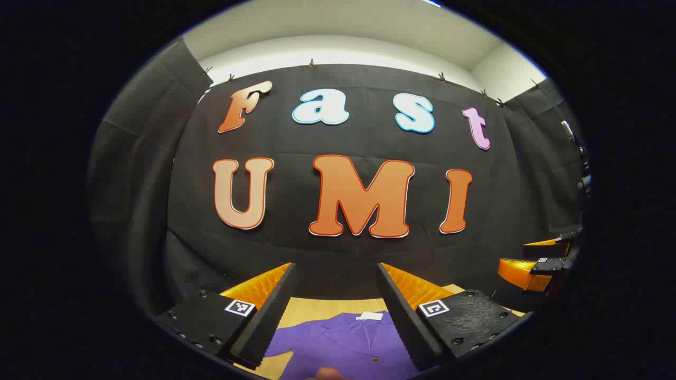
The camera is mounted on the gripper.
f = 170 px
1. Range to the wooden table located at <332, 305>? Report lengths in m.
0.642
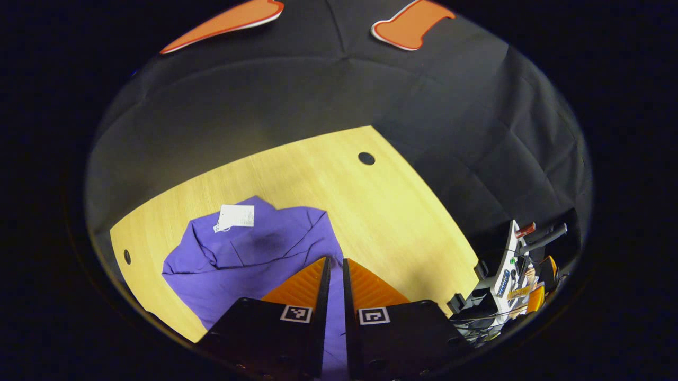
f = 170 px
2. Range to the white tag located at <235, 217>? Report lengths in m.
0.355
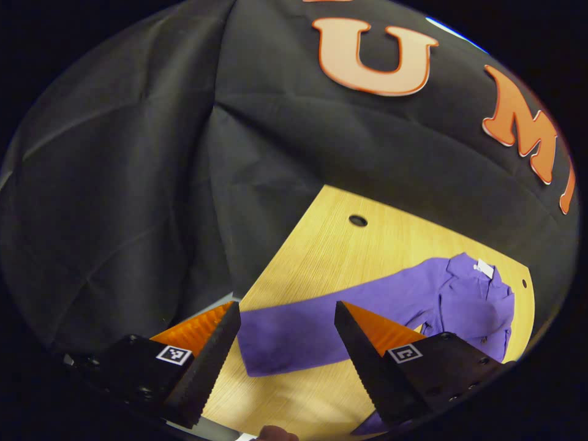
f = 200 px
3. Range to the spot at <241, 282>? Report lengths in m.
1.014
